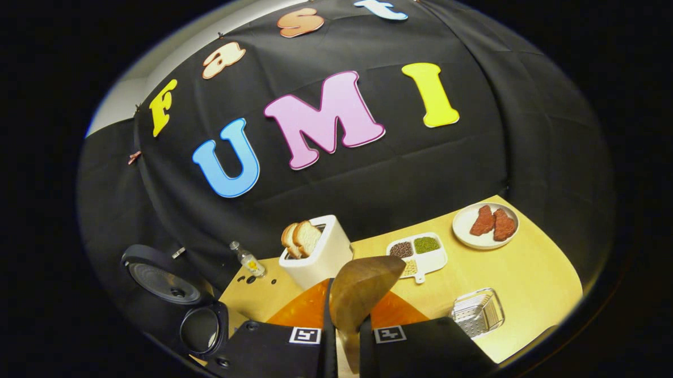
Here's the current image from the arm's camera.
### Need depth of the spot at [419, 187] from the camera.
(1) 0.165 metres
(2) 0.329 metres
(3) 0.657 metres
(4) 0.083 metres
3

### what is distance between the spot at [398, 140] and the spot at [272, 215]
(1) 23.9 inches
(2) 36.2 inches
1

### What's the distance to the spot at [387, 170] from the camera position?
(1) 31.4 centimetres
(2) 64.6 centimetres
2

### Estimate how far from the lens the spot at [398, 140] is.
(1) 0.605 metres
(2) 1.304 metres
1

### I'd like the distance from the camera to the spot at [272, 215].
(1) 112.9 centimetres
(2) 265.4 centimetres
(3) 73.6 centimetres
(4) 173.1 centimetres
3

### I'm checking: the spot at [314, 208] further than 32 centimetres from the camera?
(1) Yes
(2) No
1

